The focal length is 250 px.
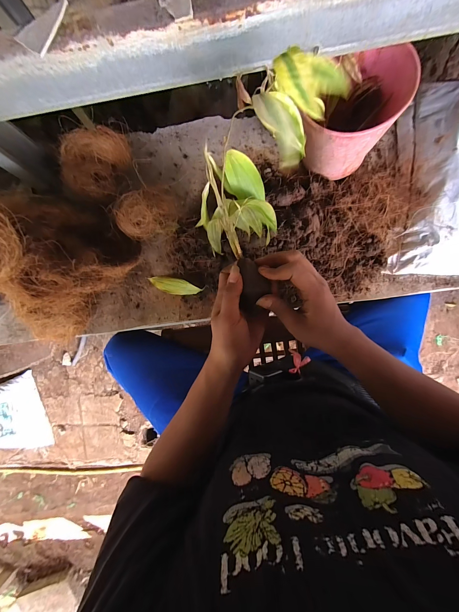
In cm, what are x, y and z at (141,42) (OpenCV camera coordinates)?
(-9.8, -29.6, 28.4)

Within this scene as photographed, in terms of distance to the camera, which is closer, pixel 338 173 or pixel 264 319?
pixel 264 319

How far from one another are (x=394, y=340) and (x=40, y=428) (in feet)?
5.05

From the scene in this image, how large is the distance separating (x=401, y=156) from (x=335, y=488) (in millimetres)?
558

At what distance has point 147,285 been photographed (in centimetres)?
50.9

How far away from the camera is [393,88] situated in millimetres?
364

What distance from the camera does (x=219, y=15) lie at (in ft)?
0.88

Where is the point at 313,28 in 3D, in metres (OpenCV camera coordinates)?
(0.096, -0.316, 0.289)

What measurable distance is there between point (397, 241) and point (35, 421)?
1.60 m

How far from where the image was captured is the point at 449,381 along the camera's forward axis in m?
1.01

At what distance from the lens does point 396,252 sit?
1.519 feet

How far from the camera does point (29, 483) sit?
1506 mm

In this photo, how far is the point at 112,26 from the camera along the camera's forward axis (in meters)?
0.27

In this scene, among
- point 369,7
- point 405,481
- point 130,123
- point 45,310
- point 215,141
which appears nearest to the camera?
point 405,481

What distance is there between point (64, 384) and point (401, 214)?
1.41 meters

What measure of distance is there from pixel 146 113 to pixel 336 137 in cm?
86.3

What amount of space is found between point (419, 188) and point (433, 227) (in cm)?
7.5

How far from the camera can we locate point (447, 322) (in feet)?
3.27

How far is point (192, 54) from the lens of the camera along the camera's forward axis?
11.90 inches

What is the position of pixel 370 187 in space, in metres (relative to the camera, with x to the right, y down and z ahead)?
(0.247, -0.207, 0.444)

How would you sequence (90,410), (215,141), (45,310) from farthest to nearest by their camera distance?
(90,410) > (215,141) > (45,310)

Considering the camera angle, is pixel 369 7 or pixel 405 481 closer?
pixel 405 481

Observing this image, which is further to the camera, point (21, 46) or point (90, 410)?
point (90, 410)
